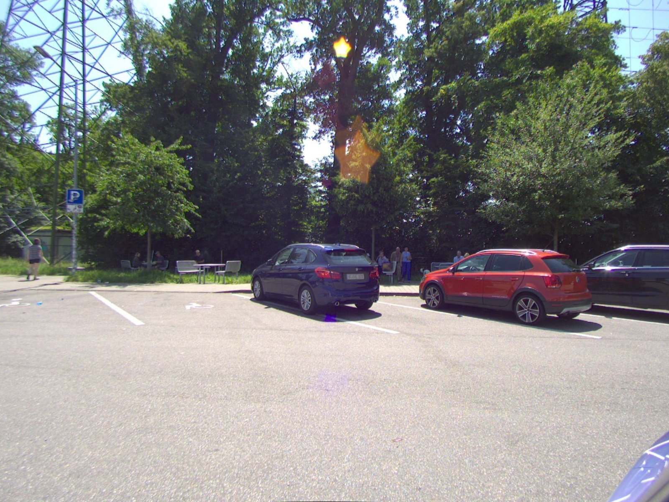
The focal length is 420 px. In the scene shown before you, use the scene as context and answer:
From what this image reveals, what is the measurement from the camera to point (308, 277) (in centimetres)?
929

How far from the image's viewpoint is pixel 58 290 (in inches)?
532

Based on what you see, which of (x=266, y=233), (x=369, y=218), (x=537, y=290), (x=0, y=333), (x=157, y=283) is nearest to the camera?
(x=0, y=333)

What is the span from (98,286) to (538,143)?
1843 cm

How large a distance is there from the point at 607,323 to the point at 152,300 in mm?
10809

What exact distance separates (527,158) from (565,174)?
1987 mm

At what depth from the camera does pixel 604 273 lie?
980cm

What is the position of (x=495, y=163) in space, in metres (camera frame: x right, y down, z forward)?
(7.26, -3.78, 18.86)

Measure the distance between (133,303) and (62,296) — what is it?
295 centimetres

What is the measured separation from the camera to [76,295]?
12.3m

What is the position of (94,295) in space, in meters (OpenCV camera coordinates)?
(-7.14, 1.27, 12.21)

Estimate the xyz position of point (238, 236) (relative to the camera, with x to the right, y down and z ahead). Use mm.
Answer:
(-6226, -910, 26829)

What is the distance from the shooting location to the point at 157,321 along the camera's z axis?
8.11 metres

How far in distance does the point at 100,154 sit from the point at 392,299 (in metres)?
24.8

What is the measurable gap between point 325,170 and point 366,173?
34.1 feet

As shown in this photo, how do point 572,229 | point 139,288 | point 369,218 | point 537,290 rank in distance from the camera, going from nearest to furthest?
point 537,290, point 139,288, point 369,218, point 572,229

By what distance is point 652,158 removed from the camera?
21318 mm

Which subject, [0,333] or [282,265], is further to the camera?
[282,265]

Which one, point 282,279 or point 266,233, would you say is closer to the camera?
point 282,279

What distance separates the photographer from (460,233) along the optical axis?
2489 centimetres

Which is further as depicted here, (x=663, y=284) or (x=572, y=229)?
(x=572, y=229)

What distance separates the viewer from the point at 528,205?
1732 centimetres

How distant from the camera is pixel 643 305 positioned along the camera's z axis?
9.42 metres
